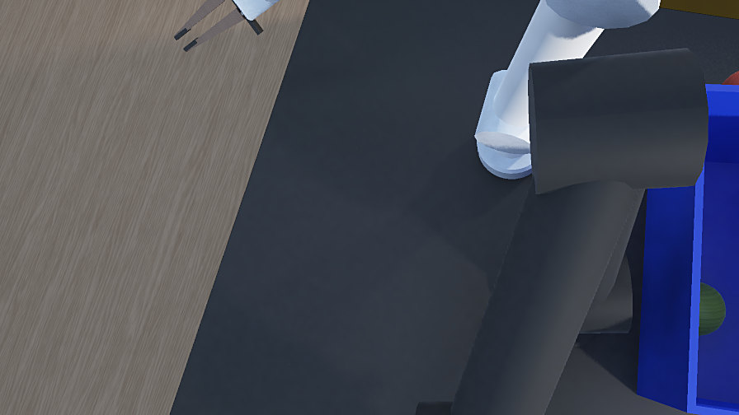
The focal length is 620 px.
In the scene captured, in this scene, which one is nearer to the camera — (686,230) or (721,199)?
(686,230)

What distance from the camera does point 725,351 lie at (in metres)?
0.728

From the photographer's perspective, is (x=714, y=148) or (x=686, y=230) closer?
(x=686, y=230)

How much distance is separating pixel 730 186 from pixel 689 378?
333 mm

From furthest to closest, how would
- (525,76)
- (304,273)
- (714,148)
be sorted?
(304,273)
(714,148)
(525,76)

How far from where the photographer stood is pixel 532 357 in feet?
1.378

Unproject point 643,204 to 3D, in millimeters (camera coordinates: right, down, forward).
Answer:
(345, -4, 785)

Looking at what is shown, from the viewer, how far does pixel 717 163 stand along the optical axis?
30.49 inches

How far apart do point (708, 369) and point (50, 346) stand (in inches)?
64.49

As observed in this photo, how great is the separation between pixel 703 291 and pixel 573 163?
43.0 centimetres

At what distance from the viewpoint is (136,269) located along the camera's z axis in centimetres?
172.6

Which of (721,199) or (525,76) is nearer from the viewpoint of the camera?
(525,76)

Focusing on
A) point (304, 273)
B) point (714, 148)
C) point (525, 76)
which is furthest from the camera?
point (304, 273)

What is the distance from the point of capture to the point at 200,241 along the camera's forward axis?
67.04 inches

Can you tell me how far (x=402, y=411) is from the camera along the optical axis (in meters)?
0.793

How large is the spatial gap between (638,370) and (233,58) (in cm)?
142.6

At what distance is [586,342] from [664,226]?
163 millimetres

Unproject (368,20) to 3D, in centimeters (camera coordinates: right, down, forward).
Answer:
(-0.2, -27.7, 92.5)

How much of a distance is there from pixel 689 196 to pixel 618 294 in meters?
0.115

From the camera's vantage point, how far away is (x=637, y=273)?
2.523 ft

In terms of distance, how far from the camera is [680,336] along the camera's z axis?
572 millimetres

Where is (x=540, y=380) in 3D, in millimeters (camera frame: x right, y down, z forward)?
(117, 118, 428)

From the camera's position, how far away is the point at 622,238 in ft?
1.542
